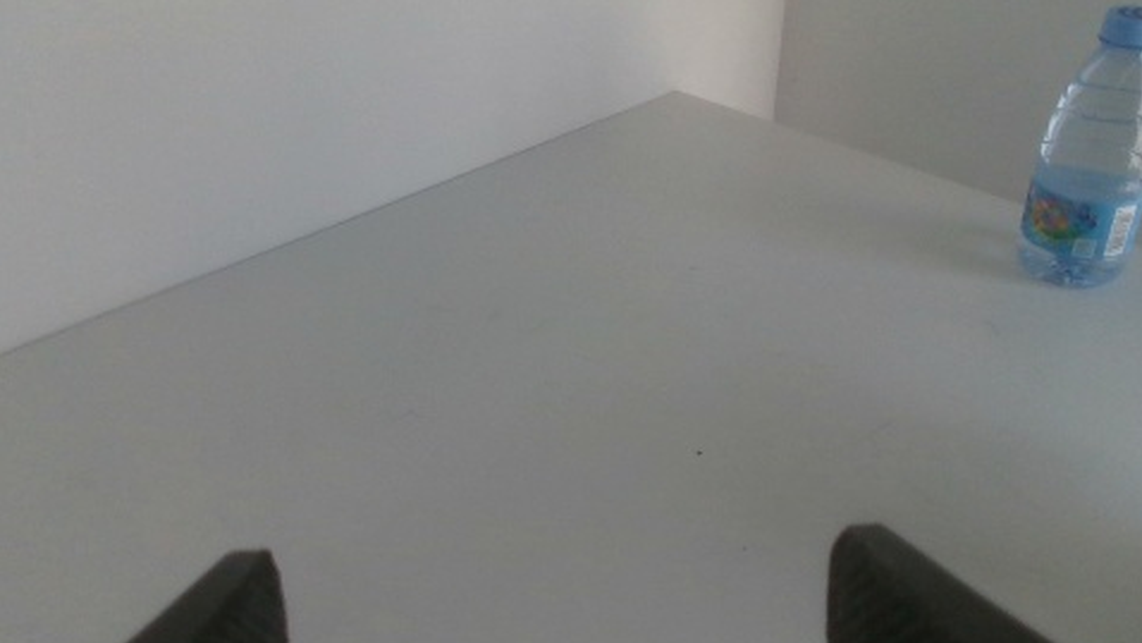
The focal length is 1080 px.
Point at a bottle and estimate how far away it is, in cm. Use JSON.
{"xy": [1097, 154], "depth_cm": 61.7}
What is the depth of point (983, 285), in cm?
67.7
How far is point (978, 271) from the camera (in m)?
0.694
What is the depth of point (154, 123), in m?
0.651
